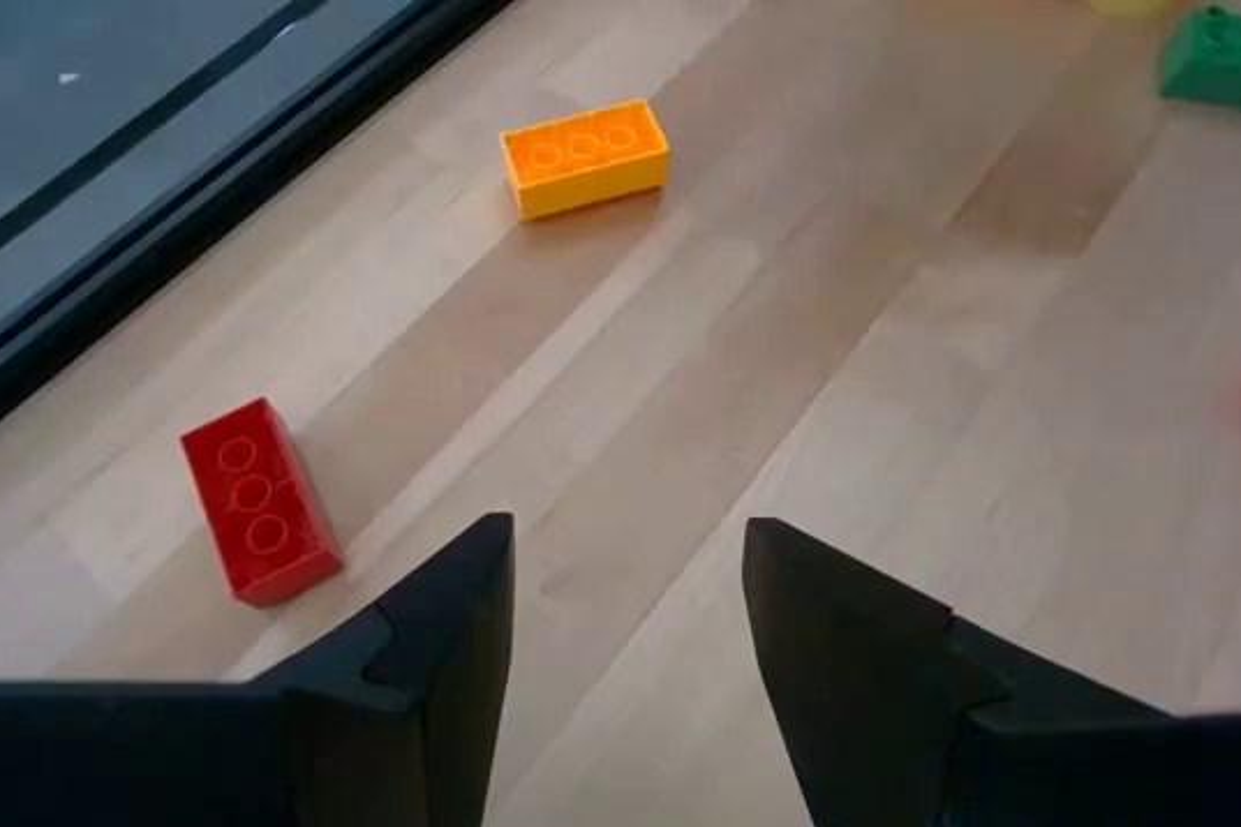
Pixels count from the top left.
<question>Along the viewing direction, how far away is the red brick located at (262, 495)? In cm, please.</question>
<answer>about 25.0 cm</answer>
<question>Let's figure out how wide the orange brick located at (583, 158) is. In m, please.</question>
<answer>about 0.038 m</answer>
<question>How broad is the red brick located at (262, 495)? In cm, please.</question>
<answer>about 3.6 cm</answer>
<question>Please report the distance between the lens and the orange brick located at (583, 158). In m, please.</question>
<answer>about 0.303 m</answer>
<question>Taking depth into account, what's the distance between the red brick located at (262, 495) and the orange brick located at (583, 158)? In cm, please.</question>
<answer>about 18.0 cm</answer>
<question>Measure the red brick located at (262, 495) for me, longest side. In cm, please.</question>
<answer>about 6.7 cm</answer>
